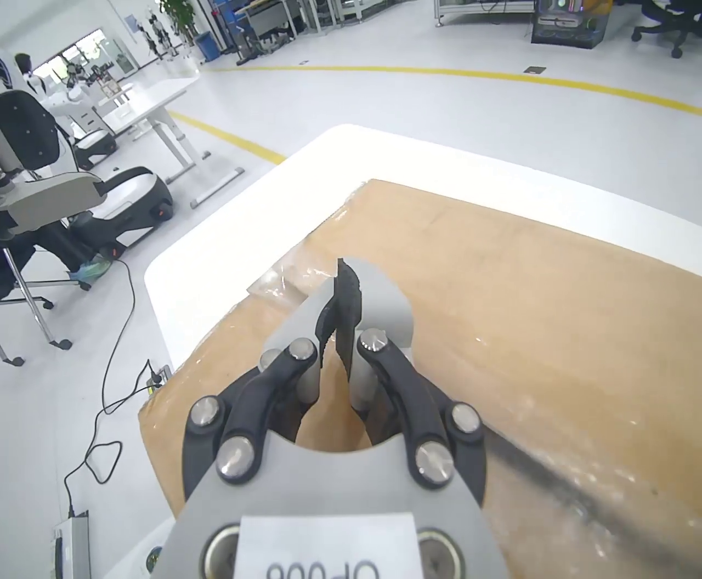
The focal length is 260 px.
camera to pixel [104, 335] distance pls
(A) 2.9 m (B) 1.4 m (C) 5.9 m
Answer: (B) 1.4 m
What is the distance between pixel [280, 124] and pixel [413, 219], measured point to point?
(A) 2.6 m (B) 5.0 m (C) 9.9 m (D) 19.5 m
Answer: (A) 2.6 m
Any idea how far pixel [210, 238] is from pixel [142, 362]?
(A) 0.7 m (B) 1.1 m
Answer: (B) 1.1 m
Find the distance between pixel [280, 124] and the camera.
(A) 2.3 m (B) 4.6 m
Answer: (A) 2.3 m
